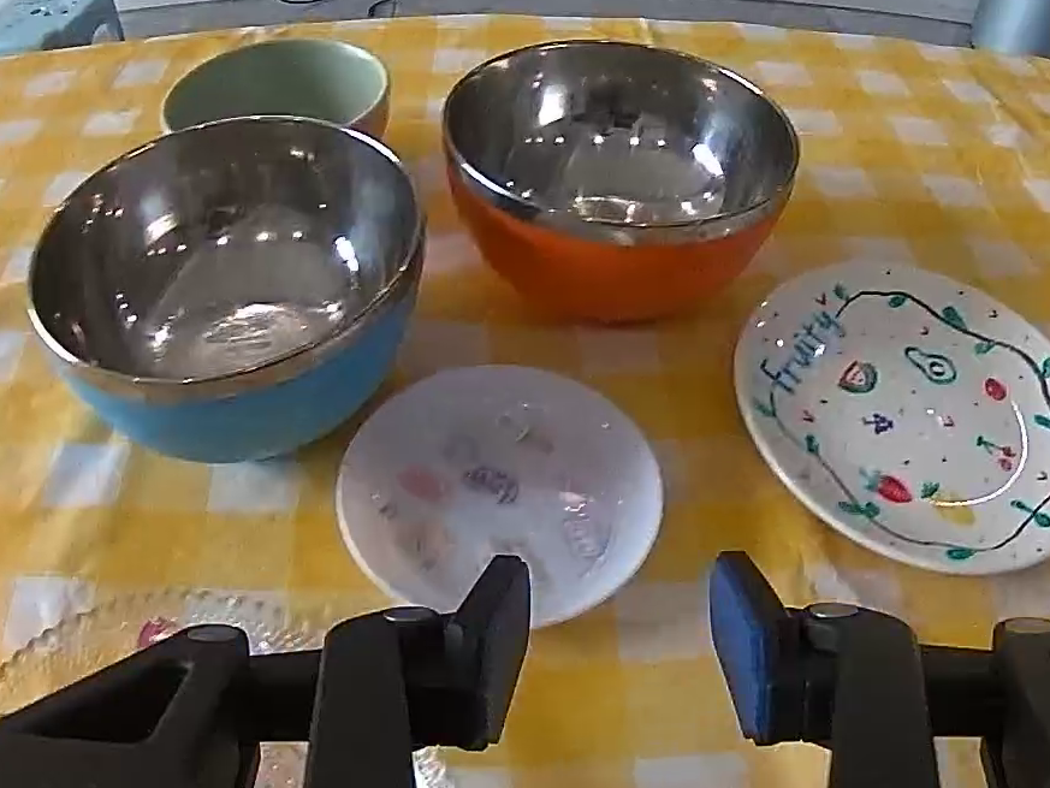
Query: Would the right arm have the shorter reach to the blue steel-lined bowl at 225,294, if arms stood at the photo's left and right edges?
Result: no
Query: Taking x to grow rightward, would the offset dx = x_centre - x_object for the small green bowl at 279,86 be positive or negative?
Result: positive
